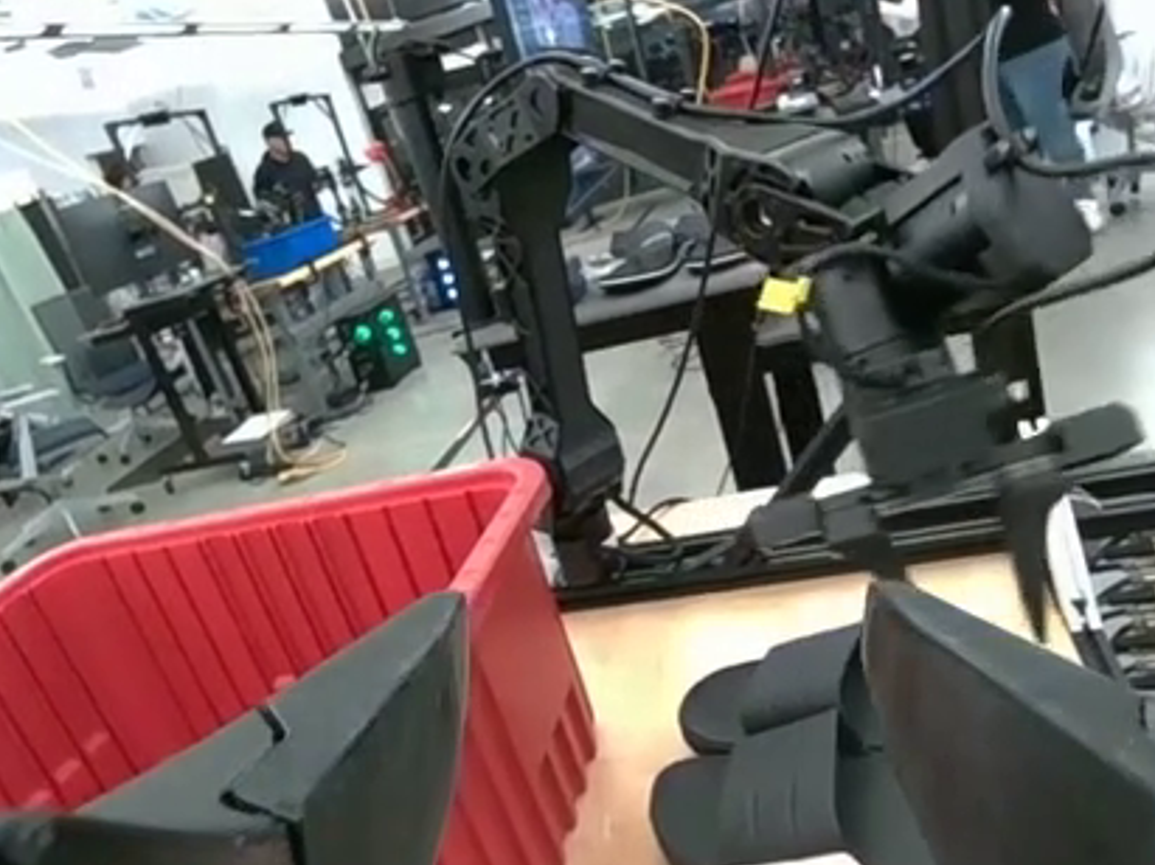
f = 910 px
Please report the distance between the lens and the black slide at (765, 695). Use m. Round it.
Around 0.54 m.
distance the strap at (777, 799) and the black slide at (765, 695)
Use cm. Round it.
Looks like 9 cm.
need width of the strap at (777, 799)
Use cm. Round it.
I'd estimate 6 cm.
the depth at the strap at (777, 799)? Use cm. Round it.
Depth: 46 cm.
